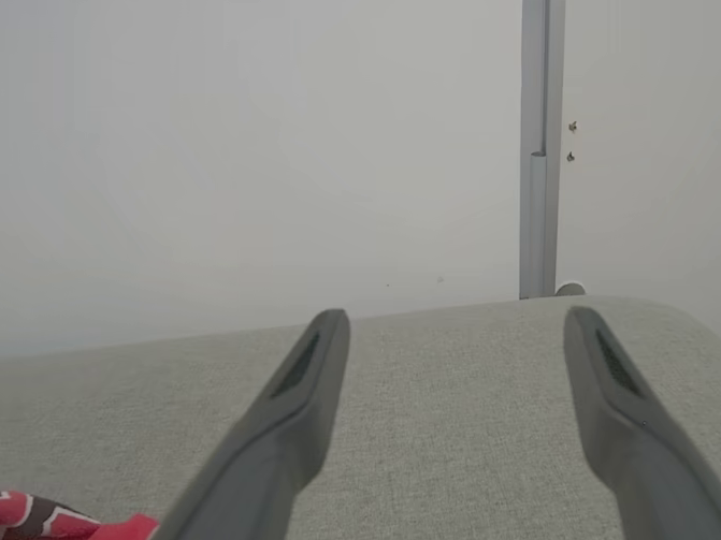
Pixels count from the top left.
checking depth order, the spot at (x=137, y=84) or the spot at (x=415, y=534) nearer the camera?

spot at (x=415, y=534)

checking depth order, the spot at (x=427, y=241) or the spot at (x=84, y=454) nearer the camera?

spot at (x=84, y=454)

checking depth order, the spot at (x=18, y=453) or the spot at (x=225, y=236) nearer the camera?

spot at (x=18, y=453)

